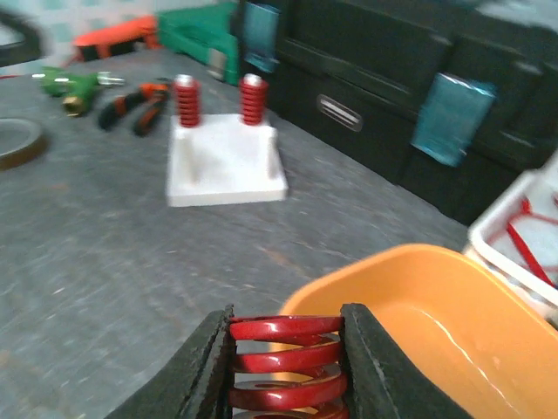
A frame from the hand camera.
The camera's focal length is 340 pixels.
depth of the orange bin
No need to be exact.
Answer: 24 centimetres.
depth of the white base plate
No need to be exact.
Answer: 38 centimetres.
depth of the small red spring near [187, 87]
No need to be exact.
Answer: 39 centimetres.
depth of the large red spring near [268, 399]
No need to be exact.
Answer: 8 centimetres.
